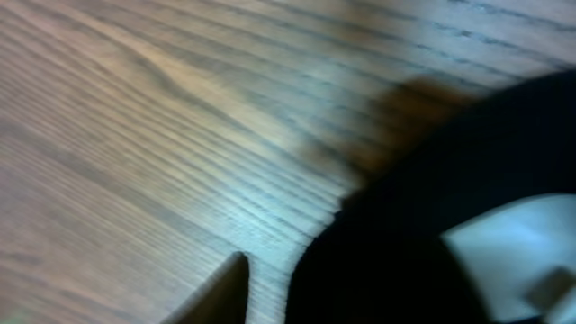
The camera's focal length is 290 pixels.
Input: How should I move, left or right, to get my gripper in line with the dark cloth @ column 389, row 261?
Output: right
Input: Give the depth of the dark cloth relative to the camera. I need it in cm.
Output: about 12.2 centimetres
